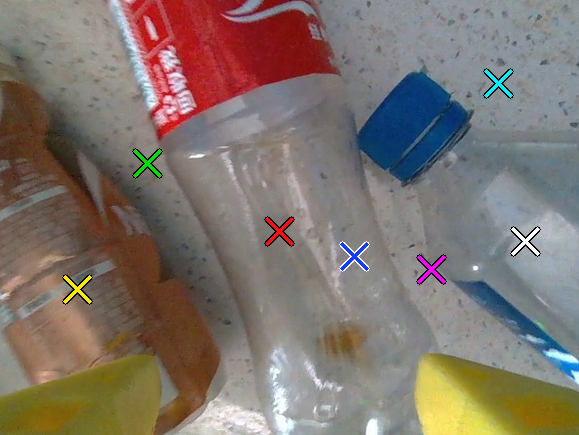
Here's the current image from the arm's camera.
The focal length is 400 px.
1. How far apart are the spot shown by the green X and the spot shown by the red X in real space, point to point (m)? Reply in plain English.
approx 0.084 metres
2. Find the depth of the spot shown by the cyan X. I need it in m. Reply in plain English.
0.154 metres or so.
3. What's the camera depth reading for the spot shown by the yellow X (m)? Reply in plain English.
Roughly 0.118 metres.
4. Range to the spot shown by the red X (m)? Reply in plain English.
Roughly 0.115 metres.
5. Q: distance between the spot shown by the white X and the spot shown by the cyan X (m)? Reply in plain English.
Looks like 0.073 metres.
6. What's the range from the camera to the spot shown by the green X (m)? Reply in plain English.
Roughly 0.169 metres.
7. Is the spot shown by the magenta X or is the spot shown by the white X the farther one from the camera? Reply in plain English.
The spot shown by the magenta X is the more distant one.
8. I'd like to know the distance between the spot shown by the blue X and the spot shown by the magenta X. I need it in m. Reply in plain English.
Close to 0.060 metres.
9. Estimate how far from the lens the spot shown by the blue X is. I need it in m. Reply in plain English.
About 0.118 metres from the camera.
